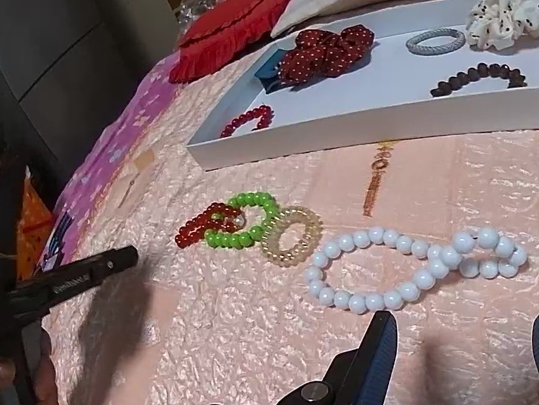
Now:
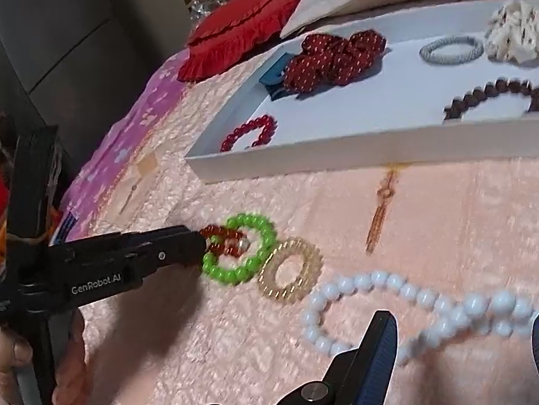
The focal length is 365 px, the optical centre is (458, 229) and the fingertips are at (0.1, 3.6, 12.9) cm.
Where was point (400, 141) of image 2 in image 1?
[391, 116]
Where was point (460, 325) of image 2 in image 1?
[451, 264]
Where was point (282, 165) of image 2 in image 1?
[281, 146]
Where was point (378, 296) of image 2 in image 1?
[376, 250]
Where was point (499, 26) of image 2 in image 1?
[479, 18]
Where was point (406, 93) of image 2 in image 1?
[395, 80]
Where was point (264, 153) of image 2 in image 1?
[265, 135]
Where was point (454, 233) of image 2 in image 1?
[443, 194]
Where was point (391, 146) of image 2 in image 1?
[383, 122]
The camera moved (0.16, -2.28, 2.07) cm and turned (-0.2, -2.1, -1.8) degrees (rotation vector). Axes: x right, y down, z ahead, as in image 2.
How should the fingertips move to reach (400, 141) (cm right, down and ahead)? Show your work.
Match in image 1: (391, 116)
Lens distortion: small
Corrected for the turn = (391, 116) rotated by (0.2, 2.1, 1.8) degrees = (408, 113)
Shift in y = 113 − 141 = -28 px
Pixels from centre = 113 − 229 = -116 px
Depth = (focal length × move down − pixels from centre × move ahead) / shift = (365 × (-2.28) − (-116) × 2.07) / (-28) = (-832.2 − (-240.12)) / (-28) = -592.08 / (-28) = 21.1 cm
Right of the camera ≈ -3.5 cm
Down from the camera ≈ -5.3 cm
From the fingertips = (right, down, depth) − fingertips = (-3.5, -5.3, 21.1) − (0.1, 3.6, 12.9) = (-3.6, -8.9, 8.2) cm
If I closed now, would that point be between the fingertips? no
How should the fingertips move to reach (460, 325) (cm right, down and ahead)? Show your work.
Match in image 1: (451, 264)
Lens distortion: small
Corrected for the turn = (451, 264) rotated by (0.2, 2.1, 1.8) degrees = (463, 263)
Shift in y = 263 − 325 = -62 px
Pixels from centre = 263 − 229 = 34 px
Depth = (focal length × move down − pixels from centre × move ahead) / shift = (365 × (-2.28) − 34 × 2.07) / (-62) = (-832.2 − 70.38) / (-62) = -902.58 / (-62) = 14.6 cm
Right of the camera = (x − centre x) × depth / focal length = (460 − 458) × 14.6 / 365 = 0.1 cm
Down from the camera = (y − centre y) × depth / focal length = (325 − 229) × 14.6 / 365 = 3.8 cm
From the fingertips = (right, down, depth) − fingertips = (0.1, 3.8, 14.6) − (0.1, 3.6, 12.9) = (0.0, 0.2, 1.7) cm
If I closed now, would that point be between the fingertips? maybe
